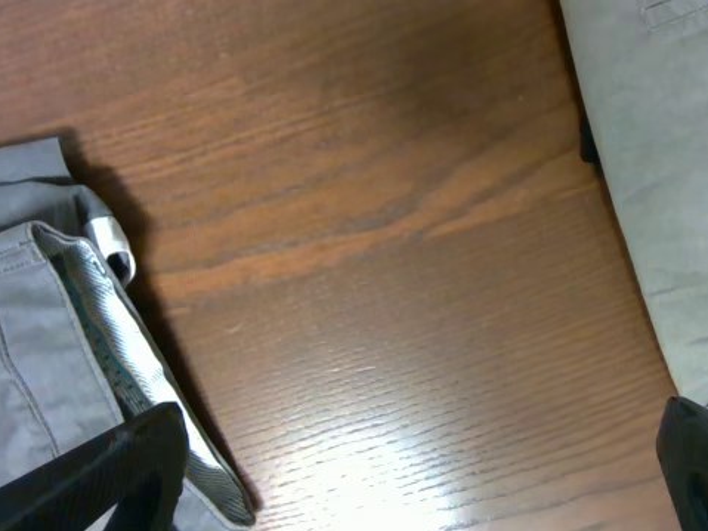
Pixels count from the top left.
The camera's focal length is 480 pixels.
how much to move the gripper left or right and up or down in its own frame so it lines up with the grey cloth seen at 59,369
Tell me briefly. It's 20.5cm left and 9.5cm down in the gripper's frame.
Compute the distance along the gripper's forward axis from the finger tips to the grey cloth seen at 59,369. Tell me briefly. Roughly 14.8cm.
